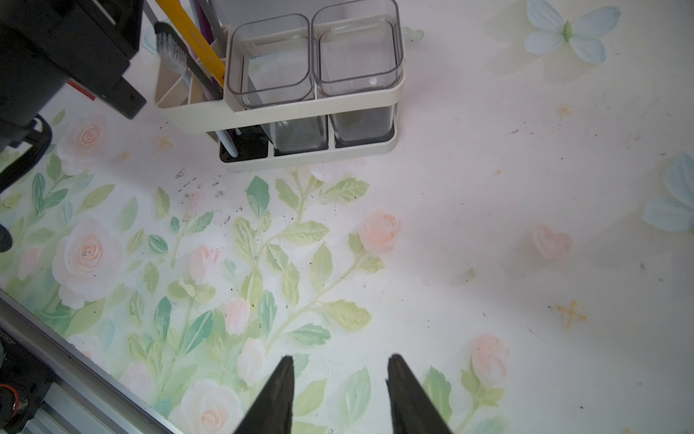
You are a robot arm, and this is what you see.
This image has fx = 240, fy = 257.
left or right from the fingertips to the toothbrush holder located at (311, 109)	left
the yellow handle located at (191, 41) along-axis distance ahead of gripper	17.3 cm
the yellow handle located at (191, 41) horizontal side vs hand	left
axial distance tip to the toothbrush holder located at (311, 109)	18.1 cm
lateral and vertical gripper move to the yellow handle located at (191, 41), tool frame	12.2 cm left and 12.5 cm up
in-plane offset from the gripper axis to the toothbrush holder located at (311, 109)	2.9 cm left and 7.8 cm up
